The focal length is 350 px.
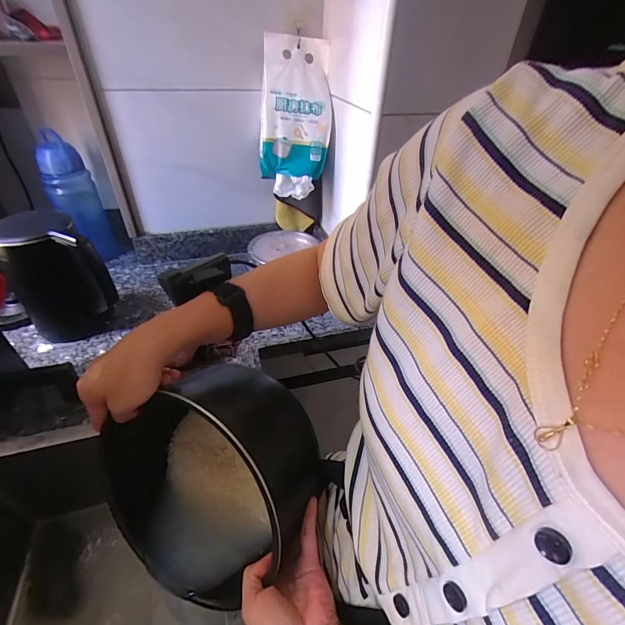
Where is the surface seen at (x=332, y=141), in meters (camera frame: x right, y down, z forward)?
(0.044, -0.366, 0.742)

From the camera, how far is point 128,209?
2.694 ft

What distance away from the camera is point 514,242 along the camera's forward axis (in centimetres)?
16.4

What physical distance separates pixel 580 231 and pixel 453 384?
8.9 centimetres

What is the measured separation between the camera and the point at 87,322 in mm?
696

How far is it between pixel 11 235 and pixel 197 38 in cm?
51.9

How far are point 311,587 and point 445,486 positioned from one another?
8.23 inches

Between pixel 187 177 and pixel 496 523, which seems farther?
pixel 187 177

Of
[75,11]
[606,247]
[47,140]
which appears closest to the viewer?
[606,247]

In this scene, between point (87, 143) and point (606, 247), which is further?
point (87, 143)

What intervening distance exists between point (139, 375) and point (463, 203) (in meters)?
0.29

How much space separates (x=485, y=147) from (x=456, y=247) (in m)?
0.05

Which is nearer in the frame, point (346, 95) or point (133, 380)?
point (133, 380)

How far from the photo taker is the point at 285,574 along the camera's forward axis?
0.33 meters

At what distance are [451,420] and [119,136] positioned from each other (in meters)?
0.91

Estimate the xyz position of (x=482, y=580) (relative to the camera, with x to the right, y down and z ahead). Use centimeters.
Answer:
(8.1, 12.8, 16.5)

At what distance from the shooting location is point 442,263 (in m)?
0.19

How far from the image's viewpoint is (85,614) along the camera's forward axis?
528 millimetres

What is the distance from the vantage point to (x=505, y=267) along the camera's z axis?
0.17 metres

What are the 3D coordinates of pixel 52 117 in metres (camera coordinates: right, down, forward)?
(-0.626, -0.469, 0.832)

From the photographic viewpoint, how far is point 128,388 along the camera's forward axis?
1.023ft

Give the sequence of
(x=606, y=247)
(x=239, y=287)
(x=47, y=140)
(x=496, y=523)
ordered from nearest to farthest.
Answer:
(x=606, y=247)
(x=496, y=523)
(x=239, y=287)
(x=47, y=140)

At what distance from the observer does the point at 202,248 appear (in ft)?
3.09
